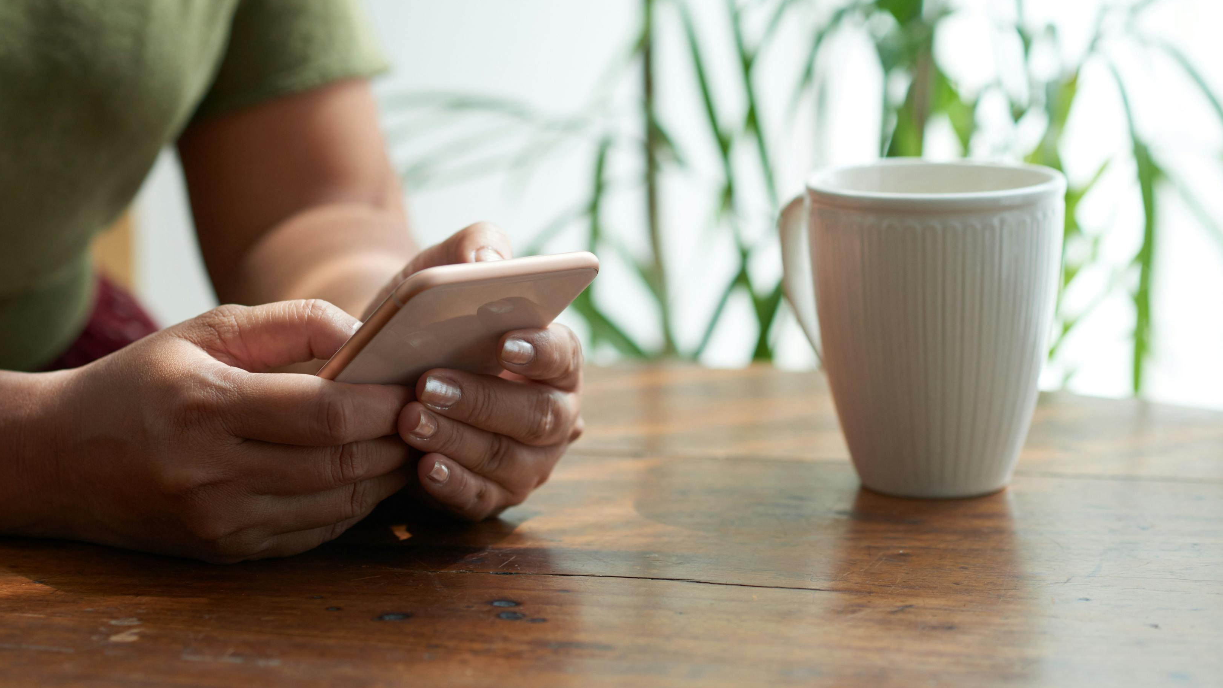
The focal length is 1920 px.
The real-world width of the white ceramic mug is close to 87 mm.
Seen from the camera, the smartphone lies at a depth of 600 mm.
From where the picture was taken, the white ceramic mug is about 649 mm away.
